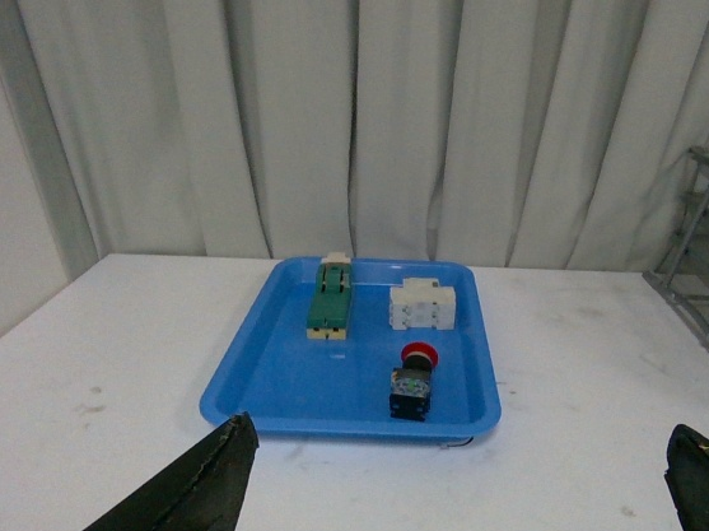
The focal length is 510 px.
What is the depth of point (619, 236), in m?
0.712
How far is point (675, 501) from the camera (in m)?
0.096
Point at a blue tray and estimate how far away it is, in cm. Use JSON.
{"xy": [274, 381], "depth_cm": 51.7}
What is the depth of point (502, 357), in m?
0.568
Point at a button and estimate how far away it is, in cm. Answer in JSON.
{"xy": [413, 378], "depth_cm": 47.6}
